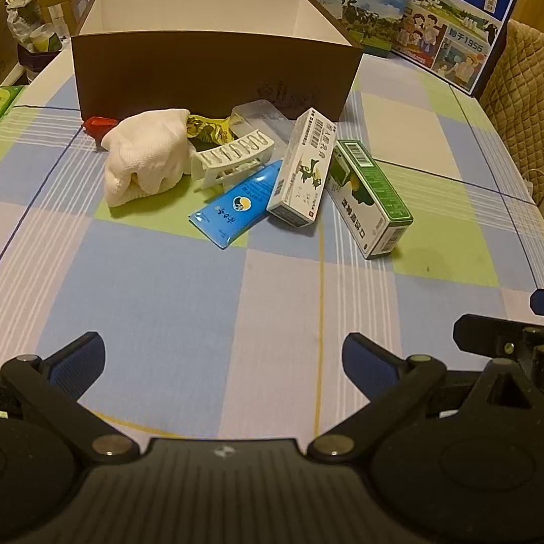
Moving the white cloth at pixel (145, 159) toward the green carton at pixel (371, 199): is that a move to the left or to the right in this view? right
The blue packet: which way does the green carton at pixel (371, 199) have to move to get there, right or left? left
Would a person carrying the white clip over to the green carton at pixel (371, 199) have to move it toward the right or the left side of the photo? right
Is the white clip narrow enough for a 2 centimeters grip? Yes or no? no
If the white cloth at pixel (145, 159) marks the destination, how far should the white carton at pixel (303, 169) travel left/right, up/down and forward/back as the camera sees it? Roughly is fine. left: 14 centimeters, up: 0 centimeters and back: 4 centimeters
